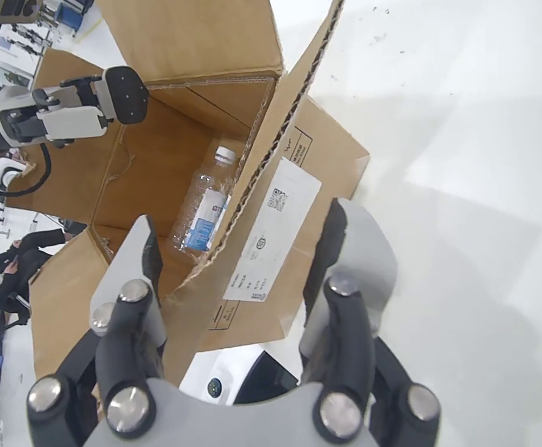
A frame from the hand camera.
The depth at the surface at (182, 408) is six centimetres.
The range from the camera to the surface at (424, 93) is twenty-seven centimetres.
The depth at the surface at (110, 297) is eight centimetres.
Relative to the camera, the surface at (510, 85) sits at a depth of twenty-three centimetres.
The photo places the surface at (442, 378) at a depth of twenty-two centimetres.
